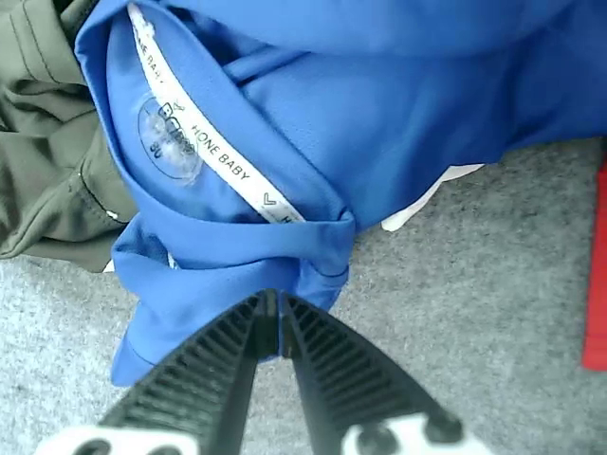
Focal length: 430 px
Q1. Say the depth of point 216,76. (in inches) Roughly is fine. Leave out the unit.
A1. 6

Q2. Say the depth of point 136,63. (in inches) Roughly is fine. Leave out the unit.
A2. 6

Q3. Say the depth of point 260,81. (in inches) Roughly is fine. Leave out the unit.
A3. 6

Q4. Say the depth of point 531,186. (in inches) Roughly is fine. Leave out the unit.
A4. 8

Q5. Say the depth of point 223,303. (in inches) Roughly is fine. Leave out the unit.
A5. 5

